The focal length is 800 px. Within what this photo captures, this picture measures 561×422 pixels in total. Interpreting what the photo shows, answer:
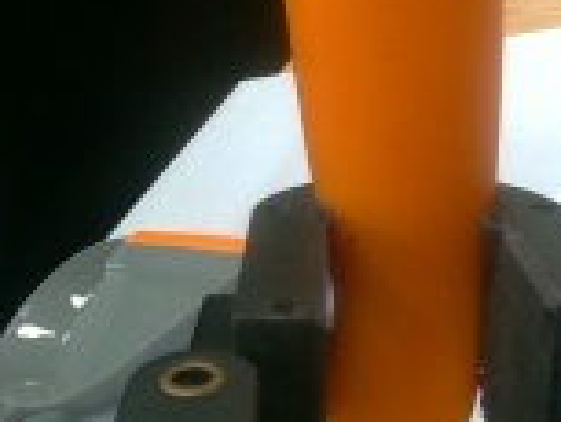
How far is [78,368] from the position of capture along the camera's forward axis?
484 mm

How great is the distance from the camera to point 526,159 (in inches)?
14.75

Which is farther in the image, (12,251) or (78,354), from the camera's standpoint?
(12,251)

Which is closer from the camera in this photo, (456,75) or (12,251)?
(456,75)

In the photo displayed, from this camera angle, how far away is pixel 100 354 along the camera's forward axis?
1.580 ft

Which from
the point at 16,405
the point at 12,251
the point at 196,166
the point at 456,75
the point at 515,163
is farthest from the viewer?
the point at 12,251

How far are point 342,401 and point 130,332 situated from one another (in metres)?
0.397

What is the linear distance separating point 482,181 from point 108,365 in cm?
40.7

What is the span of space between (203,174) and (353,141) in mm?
507

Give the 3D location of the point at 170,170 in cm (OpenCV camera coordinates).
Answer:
(-8.5, -3.2, 63.0)

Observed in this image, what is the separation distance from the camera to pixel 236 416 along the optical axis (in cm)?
6.6

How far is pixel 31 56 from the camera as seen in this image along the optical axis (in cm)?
90.5

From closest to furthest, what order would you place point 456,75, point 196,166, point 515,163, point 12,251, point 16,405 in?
point 456,75
point 515,163
point 16,405
point 196,166
point 12,251

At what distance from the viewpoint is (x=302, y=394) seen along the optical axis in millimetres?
76

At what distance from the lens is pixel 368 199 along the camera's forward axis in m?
0.090

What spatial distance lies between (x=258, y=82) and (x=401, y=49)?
0.582 metres

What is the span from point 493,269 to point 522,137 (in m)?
0.314

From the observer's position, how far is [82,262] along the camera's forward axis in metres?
0.576

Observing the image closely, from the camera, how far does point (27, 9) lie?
90.2cm

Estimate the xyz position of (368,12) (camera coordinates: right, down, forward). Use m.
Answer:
(0.009, -0.021, 0.083)

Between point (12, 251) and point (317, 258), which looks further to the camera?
point (12, 251)

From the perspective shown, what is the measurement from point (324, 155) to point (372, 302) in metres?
0.018

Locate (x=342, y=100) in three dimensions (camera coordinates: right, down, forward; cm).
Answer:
(0.7, -1.2, 8.7)
